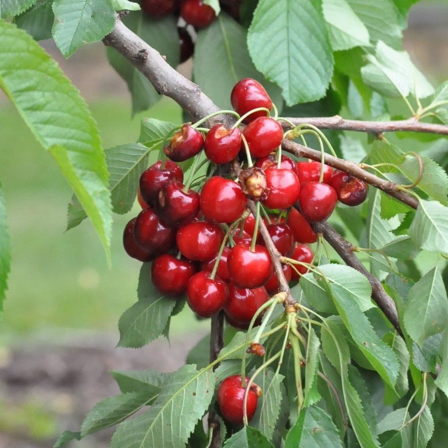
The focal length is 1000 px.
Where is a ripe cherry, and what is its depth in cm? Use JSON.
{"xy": [206, 294], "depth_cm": 46.6}
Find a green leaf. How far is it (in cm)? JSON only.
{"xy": [226, 62], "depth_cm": 63.7}
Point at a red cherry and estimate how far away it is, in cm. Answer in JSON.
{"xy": [237, 399], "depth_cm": 44.4}
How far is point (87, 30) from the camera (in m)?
0.465
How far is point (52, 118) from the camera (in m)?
0.371
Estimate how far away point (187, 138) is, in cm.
46.3
